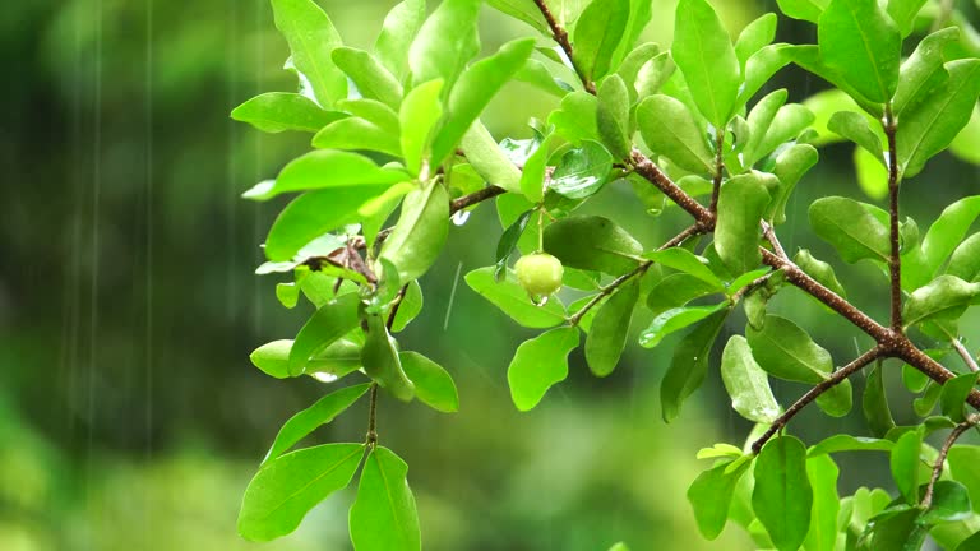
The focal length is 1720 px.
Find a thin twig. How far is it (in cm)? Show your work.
Location: (895, 220)
Opposite edges: (890, 105), (897, 332)
Size in pixels = sqrt((897 - 890)^2 + (332 - 105)^2) = 227 px
True size: about 7.3 cm
Depth = focal length * true size / size in pixels = 1720 * 7.3 / 227 = 55.3 cm
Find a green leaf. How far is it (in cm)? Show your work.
Location: (327, 175)
Opposite edges: (243, 195), (406, 174)
Size in pixels = sqrt((406 - 243)^2 + (195 - 174)^2) = 164 px
True size: about 4.1 cm
Depth = focal length * true size / size in pixels = 1720 * 4.1 / 164 = 43.0 cm
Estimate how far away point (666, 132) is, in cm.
53.4
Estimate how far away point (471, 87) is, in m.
0.453
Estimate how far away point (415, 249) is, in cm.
46.6
